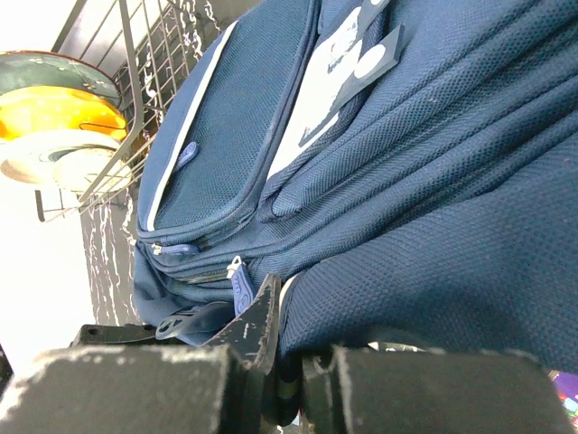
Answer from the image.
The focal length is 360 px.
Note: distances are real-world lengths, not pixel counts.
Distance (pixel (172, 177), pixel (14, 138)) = 39 cm
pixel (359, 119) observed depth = 13 cm
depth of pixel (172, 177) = 24 cm
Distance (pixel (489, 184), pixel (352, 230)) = 5 cm
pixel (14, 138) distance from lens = 48 cm
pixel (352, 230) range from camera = 13 cm
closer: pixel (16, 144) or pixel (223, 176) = pixel (223, 176)
